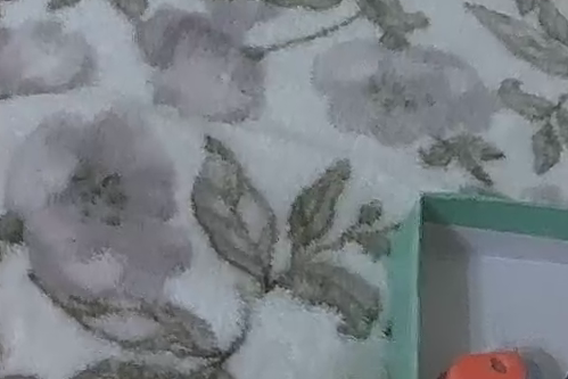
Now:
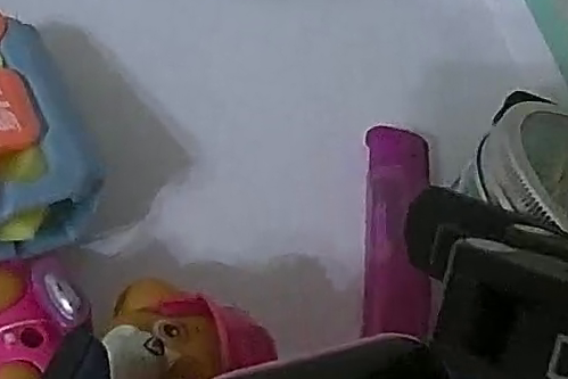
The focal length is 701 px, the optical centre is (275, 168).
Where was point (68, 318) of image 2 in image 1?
out of view
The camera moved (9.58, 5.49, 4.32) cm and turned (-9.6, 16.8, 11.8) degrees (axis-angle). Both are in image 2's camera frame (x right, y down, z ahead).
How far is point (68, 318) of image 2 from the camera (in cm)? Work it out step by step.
In image 1: out of view, so can't triangulate
Depth by eye: about 14.0 cm
